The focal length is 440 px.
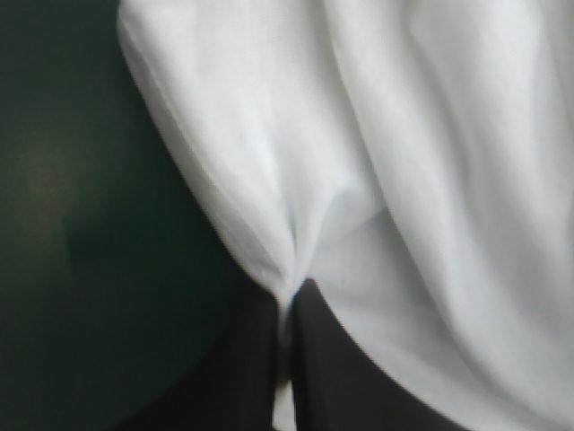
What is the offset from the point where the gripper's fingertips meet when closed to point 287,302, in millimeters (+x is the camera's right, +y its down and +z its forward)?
(-1, -5, -14)

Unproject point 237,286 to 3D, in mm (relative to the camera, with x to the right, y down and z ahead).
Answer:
(-13, 26, 125)

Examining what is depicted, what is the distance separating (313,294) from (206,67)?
0.060 meters

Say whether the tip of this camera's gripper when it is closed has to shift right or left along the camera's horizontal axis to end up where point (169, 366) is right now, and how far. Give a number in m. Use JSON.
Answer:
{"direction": "left", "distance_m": 0.035}

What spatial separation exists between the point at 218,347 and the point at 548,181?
3.90 inches

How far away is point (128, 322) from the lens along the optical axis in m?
0.127

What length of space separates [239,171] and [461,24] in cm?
6.6

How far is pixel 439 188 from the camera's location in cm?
11.9

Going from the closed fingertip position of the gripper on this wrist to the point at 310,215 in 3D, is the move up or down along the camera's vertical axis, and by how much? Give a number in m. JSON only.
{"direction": "up", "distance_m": 0.026}

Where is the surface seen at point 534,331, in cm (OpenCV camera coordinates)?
(7.5, 4.1, 13.4)

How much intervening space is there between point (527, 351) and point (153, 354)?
111 millimetres

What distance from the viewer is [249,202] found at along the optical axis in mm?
112

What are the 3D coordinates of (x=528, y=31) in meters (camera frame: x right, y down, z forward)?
(0.063, -0.041, 0.114)

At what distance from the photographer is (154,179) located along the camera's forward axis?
11.5 centimetres

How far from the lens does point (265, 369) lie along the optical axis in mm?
76

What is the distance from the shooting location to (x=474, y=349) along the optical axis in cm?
12.9

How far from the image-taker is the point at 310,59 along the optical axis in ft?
0.368

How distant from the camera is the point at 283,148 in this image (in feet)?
0.378

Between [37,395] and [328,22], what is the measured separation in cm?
13.4

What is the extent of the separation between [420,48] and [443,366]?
91mm

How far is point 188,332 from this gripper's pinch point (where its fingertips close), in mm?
31

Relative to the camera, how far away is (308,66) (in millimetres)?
113
